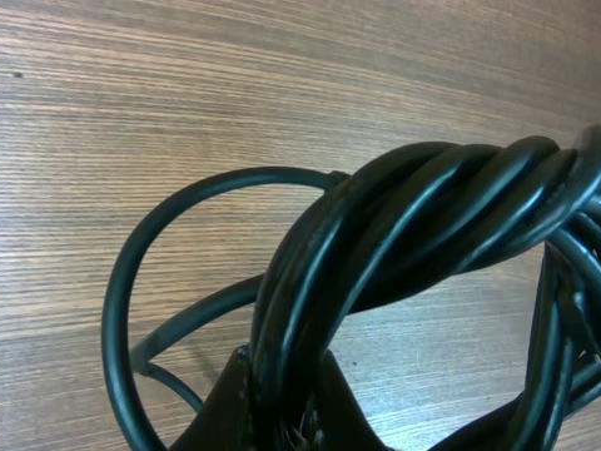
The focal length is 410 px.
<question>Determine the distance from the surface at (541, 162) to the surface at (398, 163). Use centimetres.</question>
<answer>The distance is about 2.9 centimetres.</answer>
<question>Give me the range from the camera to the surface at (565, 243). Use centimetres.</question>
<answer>Looks like 9.3 centimetres.</answer>
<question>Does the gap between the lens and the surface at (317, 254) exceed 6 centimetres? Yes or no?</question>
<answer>yes</answer>
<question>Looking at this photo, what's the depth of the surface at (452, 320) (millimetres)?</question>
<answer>It's roughly 311 millimetres from the lens.</answer>
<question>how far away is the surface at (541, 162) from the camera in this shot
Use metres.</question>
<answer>Close to 0.084 metres.</answer>
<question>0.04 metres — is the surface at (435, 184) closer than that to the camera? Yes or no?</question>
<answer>no</answer>
